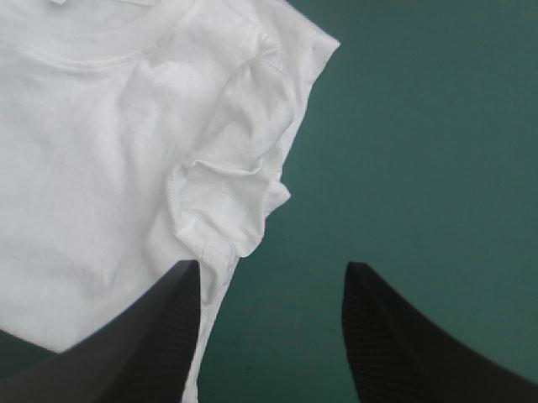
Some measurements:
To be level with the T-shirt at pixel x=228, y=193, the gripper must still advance 17.3 centimeters.
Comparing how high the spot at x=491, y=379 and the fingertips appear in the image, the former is lower.
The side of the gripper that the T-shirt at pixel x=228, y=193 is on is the left.
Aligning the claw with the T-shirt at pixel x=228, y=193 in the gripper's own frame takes 3.1 centimeters to the left and 4.0 centimeters down.
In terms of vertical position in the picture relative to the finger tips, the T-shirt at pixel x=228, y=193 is further up.
